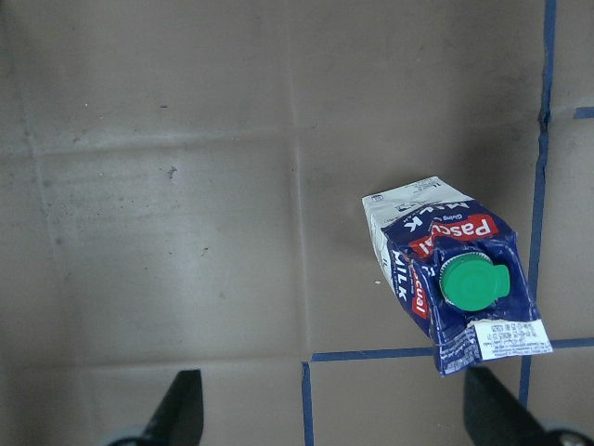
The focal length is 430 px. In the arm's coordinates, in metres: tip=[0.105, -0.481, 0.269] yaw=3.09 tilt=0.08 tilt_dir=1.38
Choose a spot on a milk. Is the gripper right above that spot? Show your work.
Milk: pixel (456, 279)
Going straight down, the gripper lands at: (316, 232)
Error right in the picture: about 0.073 m
Error up in the picture: about 0.012 m (measured parallel to the ground, though from here the point appears below the landing spot)
Picture right, in the arm's axes = (cos(yaw), sin(yaw)) = (cos(3.09), sin(3.09)) = (-0.999, 0.052)
Picture up, in the arm's axes = (-sin(yaw), cos(yaw)) = (-0.052, -0.999)
Move = error right * picture right + error up * picture up = 0.073 * (-0.999, 0.052) + 0.012 * (-0.052, -0.999) = (-0.074, -0.008) m
Target = tip + move = (0.105, -0.481) + (-0.074, -0.008) = (0.031, -0.489) m
Distance to move = sqrt((-0.074)^2 + (-0.008)^2) = 0.074 m
Lined up (within 0.02 m)? 0.074 >= 0.02, so no
